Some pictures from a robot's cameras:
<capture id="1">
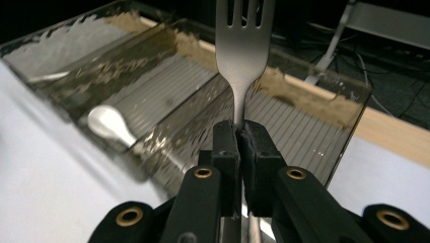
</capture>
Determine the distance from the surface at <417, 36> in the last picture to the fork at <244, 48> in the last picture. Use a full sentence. The actual distance between the surface at <417, 36> in the last picture and the fork at <244, 48> in the last picture is close to 156.8 centimeters.
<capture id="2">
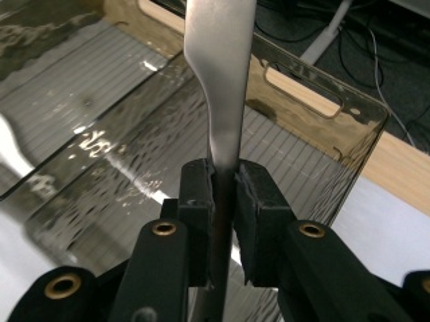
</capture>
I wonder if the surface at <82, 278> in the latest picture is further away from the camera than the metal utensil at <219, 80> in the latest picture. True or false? False.
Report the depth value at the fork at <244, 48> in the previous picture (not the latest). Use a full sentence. The range from the camera to the fork at <244, 48> in the previous picture (not the latest) is 10.2 centimeters.
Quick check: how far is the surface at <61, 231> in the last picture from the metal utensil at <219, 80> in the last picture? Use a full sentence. The distance from the surface at <61, 231> in the last picture to the metal utensil at <219, 80> in the last picture is 18.7 centimeters.
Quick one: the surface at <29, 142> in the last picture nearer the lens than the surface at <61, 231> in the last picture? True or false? False.
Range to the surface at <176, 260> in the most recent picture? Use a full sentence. The distance between the lens and the surface at <176, 260> in the most recent picture is 5.9 centimeters.
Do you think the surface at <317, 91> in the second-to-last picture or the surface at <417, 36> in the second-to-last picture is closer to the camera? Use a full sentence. From the camera's viewpoint, the closer of the surface at <317, 91> in the second-to-last picture and the surface at <417, 36> in the second-to-last picture is the surface at <317, 91> in the second-to-last picture.
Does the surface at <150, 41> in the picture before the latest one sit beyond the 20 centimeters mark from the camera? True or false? True.
